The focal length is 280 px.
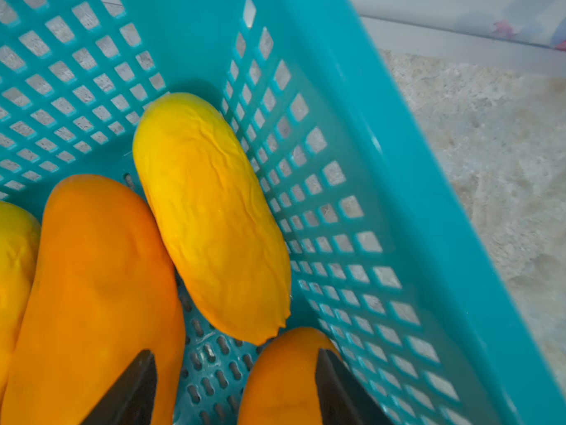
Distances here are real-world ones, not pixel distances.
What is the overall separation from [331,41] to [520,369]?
82mm

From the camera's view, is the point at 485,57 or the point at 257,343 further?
the point at 485,57

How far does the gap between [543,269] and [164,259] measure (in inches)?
8.50

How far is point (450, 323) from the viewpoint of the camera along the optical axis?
0.246 ft

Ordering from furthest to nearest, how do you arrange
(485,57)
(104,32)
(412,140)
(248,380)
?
(485,57) > (248,380) > (104,32) > (412,140)

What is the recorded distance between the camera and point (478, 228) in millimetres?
184

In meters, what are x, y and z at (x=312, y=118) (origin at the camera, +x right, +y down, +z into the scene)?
(0.008, -0.026, 0.083)

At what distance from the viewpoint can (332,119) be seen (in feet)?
0.249

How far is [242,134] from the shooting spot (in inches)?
5.28

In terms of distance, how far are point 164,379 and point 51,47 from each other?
0.132 meters

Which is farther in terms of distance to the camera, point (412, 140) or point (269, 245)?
point (269, 245)

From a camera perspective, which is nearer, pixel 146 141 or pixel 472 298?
pixel 472 298

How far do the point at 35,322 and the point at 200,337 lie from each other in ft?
0.271

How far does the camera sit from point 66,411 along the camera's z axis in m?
0.090

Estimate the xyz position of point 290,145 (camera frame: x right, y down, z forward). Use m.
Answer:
(0.002, -0.023, 0.102)

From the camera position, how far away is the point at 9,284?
0.371 feet

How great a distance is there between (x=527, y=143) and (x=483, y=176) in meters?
0.032

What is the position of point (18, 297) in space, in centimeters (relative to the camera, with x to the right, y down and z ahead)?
(-12.6, 3.8, 11.5)

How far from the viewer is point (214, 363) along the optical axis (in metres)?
0.159

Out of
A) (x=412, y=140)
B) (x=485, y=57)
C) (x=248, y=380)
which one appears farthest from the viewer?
(x=485, y=57)

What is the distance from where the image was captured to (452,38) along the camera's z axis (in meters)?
0.194

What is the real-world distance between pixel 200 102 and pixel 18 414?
13.8 centimetres

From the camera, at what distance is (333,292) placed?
133mm
